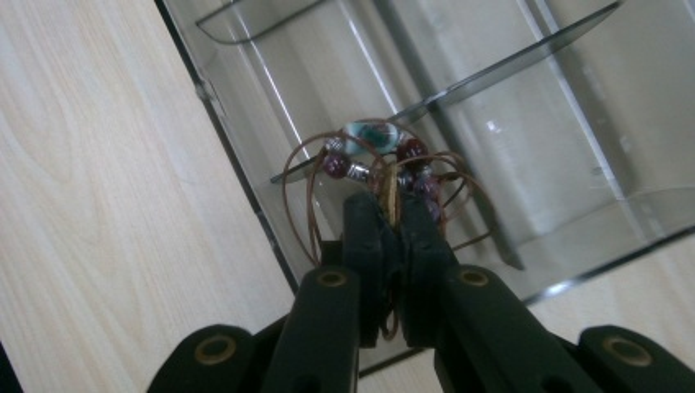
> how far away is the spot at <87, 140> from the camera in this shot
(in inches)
6 inches
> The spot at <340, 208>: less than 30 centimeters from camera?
yes
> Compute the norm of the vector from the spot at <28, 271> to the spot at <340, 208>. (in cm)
14 centimeters
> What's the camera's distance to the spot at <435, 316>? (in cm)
8 centimeters
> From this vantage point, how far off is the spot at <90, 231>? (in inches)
6 inches
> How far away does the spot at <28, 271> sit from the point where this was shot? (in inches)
6 inches
